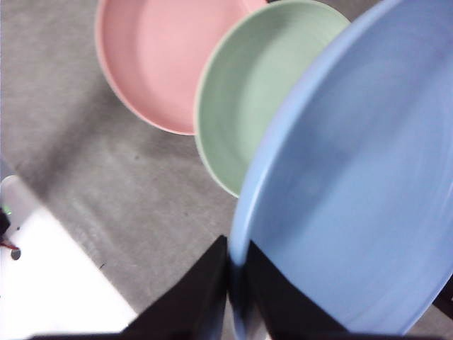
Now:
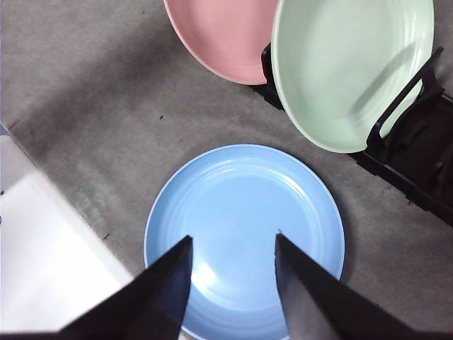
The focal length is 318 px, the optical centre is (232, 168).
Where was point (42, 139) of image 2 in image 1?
[43, 179]
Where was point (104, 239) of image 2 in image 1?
[100, 268]
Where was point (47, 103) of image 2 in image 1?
[42, 145]
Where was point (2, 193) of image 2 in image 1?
[18, 228]
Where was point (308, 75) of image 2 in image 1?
[244, 141]
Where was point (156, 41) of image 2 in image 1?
hidden
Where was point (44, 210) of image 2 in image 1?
[52, 243]
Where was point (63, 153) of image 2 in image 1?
[60, 192]
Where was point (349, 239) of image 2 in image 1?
hidden
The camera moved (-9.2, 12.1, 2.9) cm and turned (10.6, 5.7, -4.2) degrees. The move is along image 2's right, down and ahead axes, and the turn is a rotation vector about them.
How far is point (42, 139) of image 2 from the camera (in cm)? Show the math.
Match in image 1: (43, 179)
Lens distortion: small
Corrected for the turn = (43, 179) rotated by (-10.6, -5.7, 4.2) degrees = (-10, 225)
Disparity in y = 225 - 139 = 86 px
Pixels from centre = 225 - 168 = 57 px
Depth = (focal length · move down - pixels from centre · move ahead) / disparity = (318 · 12.1 - 57 · 2.9) / 86 = (3847.8 - 165.3) / 86 = 3682.5 / 86 = 42.8 cm
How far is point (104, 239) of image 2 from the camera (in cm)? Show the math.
Match in image 1: (100, 268)
Lens distortion: small
Corrected for the turn = (100, 268) rotated by (-10.6, -5.7, 4.2) degrees = (38, 332)
Disparity in y = 332 - 239 = 93 px
Pixels from centre = 332 - 168 = 164 px
Depth = (focal length · move down - pixels from centre · move ahead) / disparity = (318 · 12.1 - 164 · 2.9) / 93 = (3847.8 - 475.6) / 93 = 3372.2 / 93 = 36.3 cm
